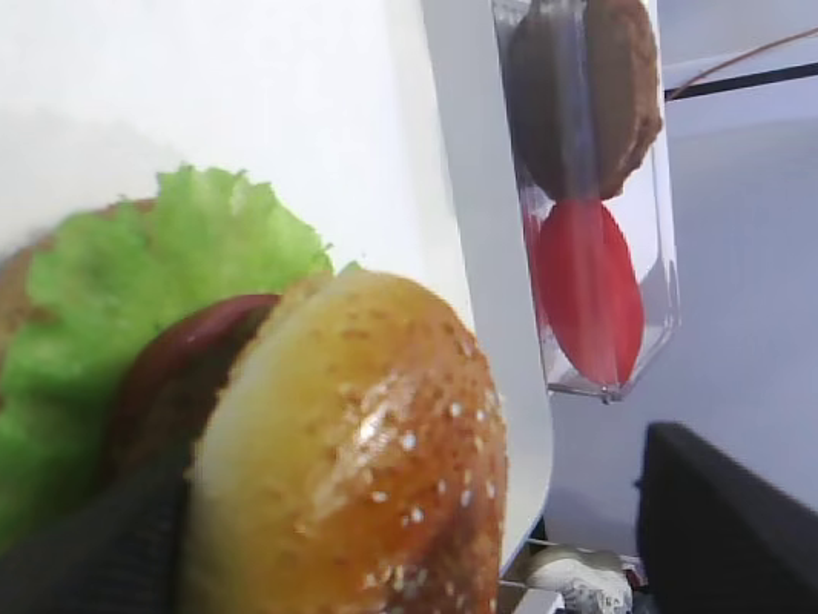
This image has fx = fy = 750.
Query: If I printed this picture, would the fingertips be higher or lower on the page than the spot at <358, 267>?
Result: Lower.
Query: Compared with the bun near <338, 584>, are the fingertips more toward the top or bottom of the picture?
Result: Top.
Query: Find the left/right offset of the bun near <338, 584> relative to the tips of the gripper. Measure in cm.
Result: Left by 1.3 centimeters.
